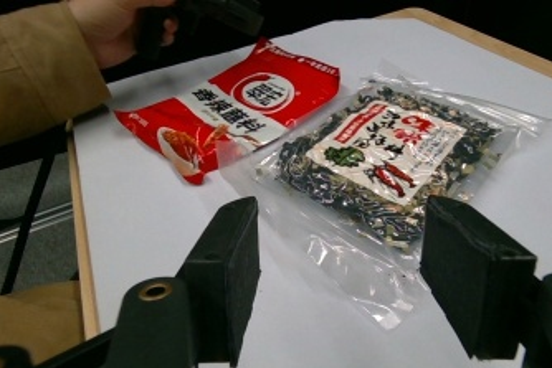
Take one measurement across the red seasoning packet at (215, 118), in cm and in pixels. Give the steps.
Actual size: about 21.3 cm
Opposite edges: (154, 149), (325, 65)
Size in pixels = sqrt((325 - 154)^2 + (149 - 65)^2) = 191 px
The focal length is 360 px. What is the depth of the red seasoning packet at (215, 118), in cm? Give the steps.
Depth = focal length * actual size / size in pixels = 360 * 21.3 / 191 = 40.1 cm
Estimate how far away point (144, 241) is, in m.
0.285
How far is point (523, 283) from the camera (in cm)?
7.0
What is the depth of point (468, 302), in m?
0.078
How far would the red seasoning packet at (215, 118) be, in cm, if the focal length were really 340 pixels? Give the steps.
Depth = focal length * actual size / size in pixels = 340 * 21.3 / 191 = 37.9 cm
